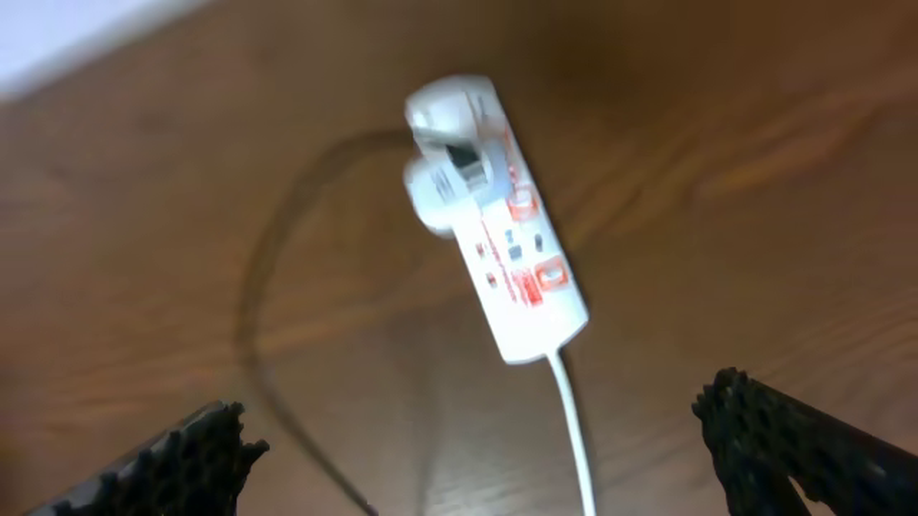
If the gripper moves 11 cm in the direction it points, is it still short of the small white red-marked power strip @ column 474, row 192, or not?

yes

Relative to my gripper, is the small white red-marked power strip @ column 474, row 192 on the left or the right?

Pretty sure it's right.

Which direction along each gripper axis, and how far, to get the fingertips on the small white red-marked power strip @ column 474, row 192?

It's 1.1 cm right, 2.0 cm down and 23.0 cm forward.

